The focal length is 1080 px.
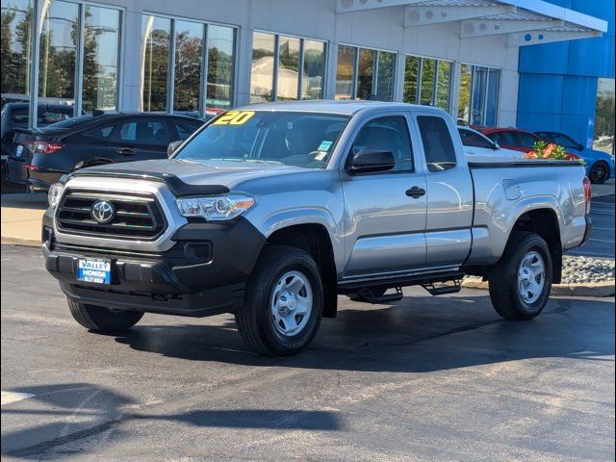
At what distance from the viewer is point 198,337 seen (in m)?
8.84

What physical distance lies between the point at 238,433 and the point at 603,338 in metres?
4.75

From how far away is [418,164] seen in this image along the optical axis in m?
9.38

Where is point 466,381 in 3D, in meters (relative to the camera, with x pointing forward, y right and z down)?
(7.68, 1.13, 1.07)

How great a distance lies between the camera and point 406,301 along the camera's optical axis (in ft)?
37.4

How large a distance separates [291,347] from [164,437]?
92.7 inches

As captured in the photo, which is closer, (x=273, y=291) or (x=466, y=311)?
(x=273, y=291)

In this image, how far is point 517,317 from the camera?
10.4 metres

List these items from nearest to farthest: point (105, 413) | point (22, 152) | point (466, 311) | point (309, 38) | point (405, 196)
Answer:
point (105, 413) < point (405, 196) < point (466, 311) < point (22, 152) < point (309, 38)

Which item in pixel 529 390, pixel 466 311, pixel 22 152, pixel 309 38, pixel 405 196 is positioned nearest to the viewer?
pixel 529 390

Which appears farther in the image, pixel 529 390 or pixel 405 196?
pixel 405 196

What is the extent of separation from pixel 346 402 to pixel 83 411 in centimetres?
166

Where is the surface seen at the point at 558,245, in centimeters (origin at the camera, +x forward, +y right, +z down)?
(1099, 255, 15)

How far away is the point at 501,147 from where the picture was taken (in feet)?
93.1

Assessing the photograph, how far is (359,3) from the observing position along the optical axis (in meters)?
29.2

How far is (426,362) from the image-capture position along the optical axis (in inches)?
327

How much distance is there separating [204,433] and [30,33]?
1633 cm

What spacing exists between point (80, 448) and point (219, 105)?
21160mm

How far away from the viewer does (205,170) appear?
324 inches

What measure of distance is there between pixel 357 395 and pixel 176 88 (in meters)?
18.6

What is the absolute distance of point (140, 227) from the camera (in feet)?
25.0

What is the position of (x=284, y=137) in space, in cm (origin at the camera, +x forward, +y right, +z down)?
(909, -20, -79)
